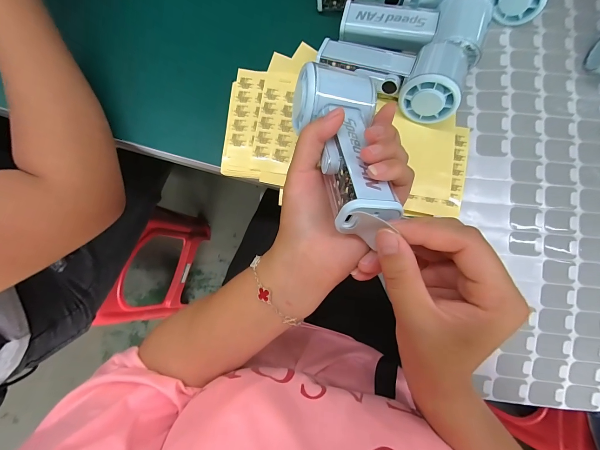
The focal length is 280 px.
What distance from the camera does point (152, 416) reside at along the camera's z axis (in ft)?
0.72

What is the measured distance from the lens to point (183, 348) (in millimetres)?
239

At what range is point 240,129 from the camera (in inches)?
12.29

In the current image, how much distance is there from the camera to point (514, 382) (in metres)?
0.30

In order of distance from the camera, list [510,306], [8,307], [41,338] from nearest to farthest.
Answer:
[510,306]
[8,307]
[41,338]

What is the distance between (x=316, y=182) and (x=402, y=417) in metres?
0.20

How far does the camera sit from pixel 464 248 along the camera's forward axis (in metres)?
0.15

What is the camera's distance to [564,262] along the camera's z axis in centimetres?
30.0

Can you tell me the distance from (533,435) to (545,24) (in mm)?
809

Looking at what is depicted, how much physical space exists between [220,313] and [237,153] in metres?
0.17

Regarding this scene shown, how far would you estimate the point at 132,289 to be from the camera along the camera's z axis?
3.327ft

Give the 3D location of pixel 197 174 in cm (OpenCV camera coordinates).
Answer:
(-37.0, -18.2, 102.1)

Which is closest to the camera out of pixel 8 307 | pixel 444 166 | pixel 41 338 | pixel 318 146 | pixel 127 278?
pixel 318 146

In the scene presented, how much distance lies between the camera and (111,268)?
51.8cm

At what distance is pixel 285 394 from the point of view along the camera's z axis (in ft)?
0.73

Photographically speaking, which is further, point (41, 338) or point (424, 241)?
point (41, 338)

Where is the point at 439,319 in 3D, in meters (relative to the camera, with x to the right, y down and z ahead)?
(0.076, 0.051, 0.154)

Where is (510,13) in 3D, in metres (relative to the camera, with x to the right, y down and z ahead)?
(0.241, -0.243, 0.325)

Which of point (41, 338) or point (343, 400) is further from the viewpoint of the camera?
point (41, 338)

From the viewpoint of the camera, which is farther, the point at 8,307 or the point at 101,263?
the point at 101,263

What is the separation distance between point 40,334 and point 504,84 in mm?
719

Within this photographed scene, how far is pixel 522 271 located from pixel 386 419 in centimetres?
21.5

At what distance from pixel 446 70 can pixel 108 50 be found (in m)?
0.39
